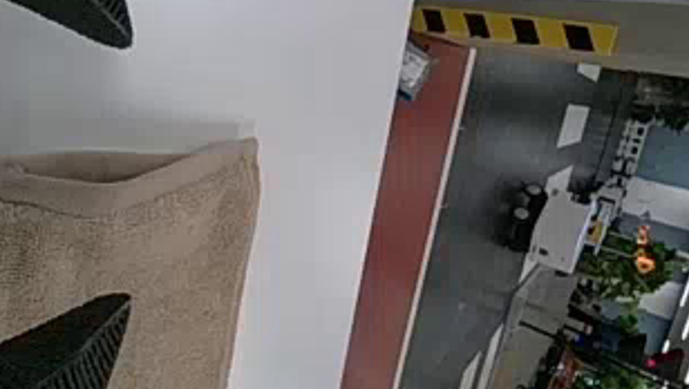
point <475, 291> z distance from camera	183.5 inches
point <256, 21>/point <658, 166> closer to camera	point <256, 21>
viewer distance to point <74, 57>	8.1 inches
